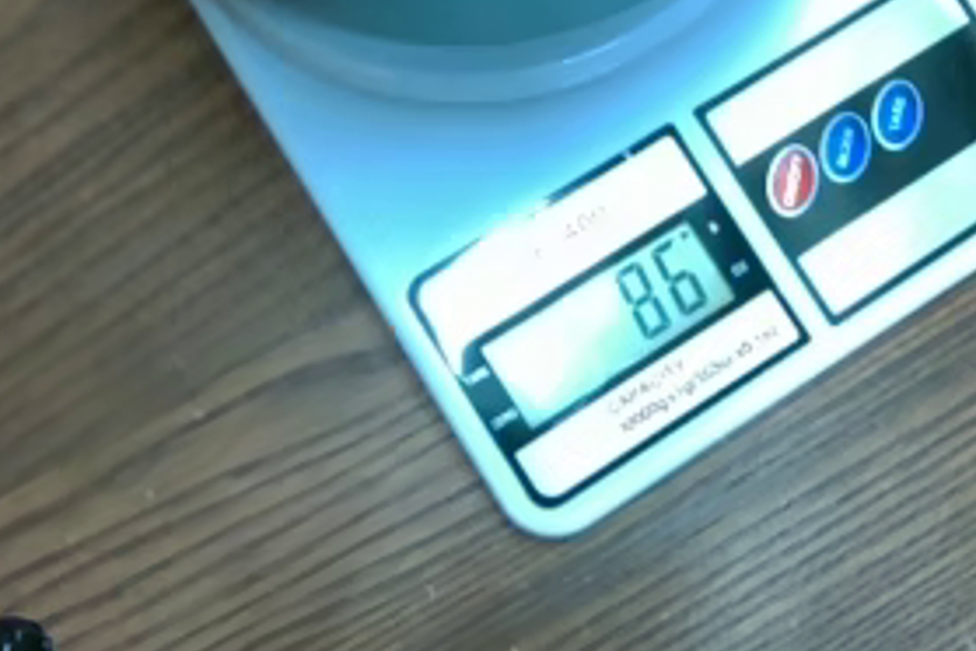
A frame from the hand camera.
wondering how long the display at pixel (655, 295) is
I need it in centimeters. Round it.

5

